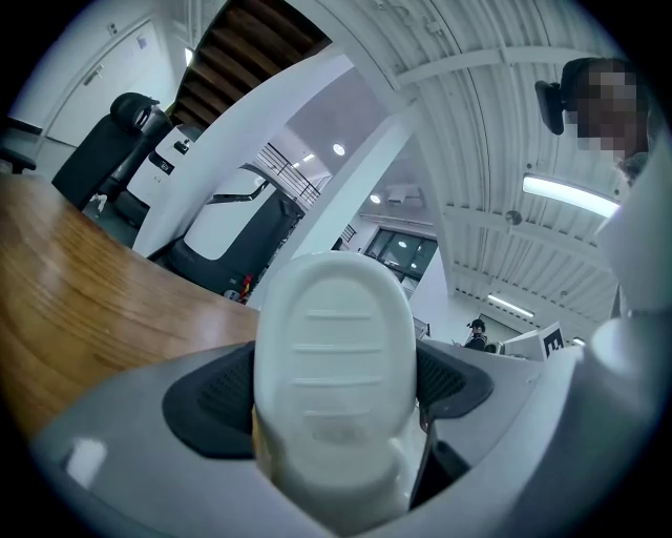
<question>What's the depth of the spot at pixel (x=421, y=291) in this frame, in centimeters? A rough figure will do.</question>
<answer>538 centimeters</answer>
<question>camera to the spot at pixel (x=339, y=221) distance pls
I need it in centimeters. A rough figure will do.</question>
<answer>104 centimeters</answer>
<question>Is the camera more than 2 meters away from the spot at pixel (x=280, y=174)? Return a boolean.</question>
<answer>true</answer>
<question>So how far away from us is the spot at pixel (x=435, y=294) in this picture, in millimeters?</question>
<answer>5016 millimeters</answer>
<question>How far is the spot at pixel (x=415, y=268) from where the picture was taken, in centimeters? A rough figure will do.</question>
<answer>633 centimeters</answer>
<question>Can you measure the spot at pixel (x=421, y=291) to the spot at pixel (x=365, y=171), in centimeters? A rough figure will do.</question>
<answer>548 centimeters</answer>
